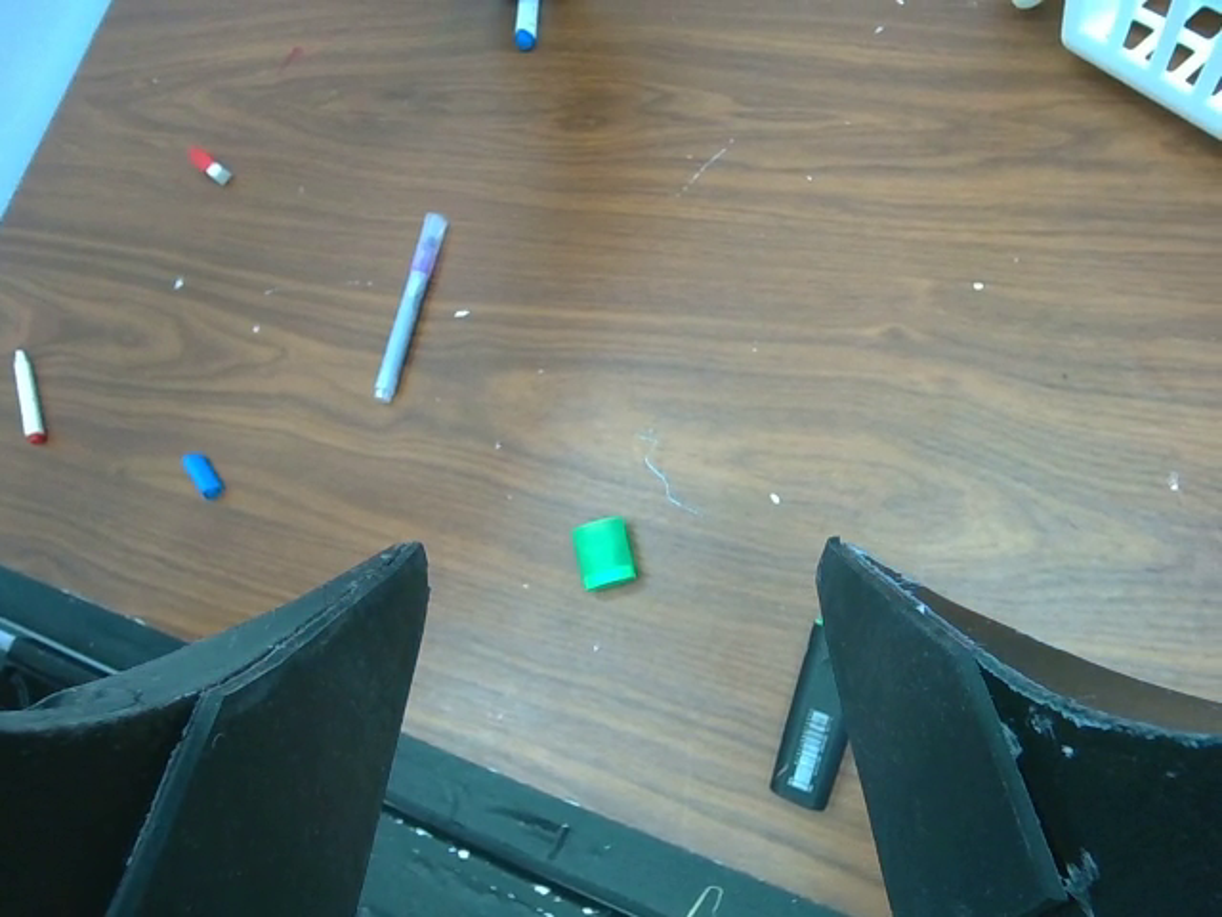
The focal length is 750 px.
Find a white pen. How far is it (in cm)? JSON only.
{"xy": [434, 224], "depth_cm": 45.2}
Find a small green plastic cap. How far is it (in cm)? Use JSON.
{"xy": [600, 543], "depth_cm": 36.0}
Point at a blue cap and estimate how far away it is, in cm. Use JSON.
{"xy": [197, 467], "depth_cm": 45.7}
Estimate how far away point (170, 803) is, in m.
0.066
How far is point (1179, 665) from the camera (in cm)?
29.1
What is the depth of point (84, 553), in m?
0.476
